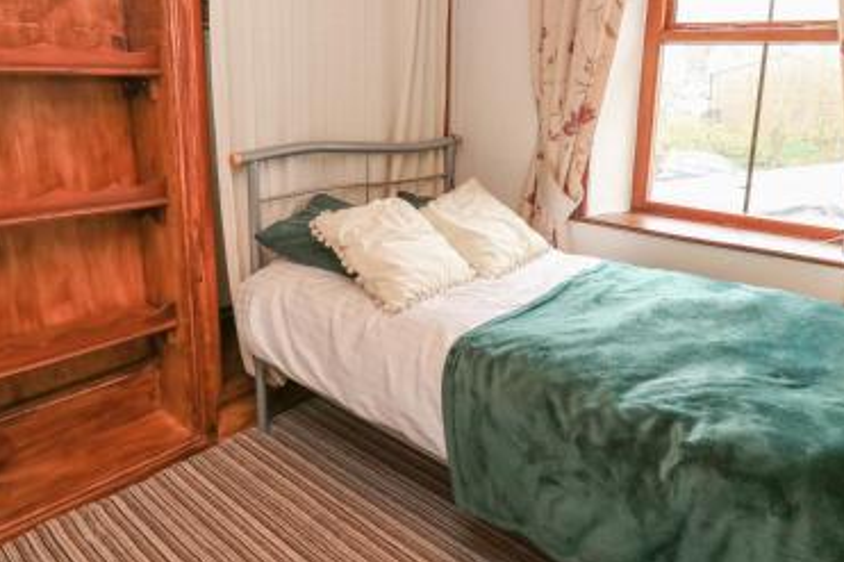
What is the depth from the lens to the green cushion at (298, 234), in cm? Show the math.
Edges: (257, 235), (348, 275)
Actual span parallel to the image plane ≈ 35.0 cm
Apparent span = √((348 - 257)² + (275 - 235)²) = 99 px
Focal length ≈ 600 px
Distance from the camera = focal length × actual span / apparent span = 600 × 35.0 / 99 = 212.1 cm
